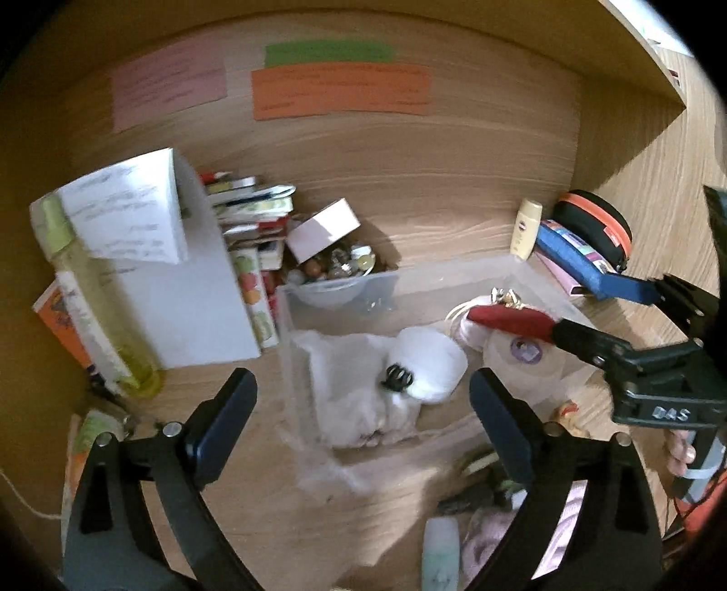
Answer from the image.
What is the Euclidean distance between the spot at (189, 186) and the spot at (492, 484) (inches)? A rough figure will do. 11
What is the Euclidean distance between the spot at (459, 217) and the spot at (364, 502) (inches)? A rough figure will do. 15
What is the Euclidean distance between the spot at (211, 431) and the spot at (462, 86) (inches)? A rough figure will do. 16
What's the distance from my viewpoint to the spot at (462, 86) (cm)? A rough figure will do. 27
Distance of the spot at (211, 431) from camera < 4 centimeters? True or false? false
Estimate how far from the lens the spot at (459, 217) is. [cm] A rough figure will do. 39
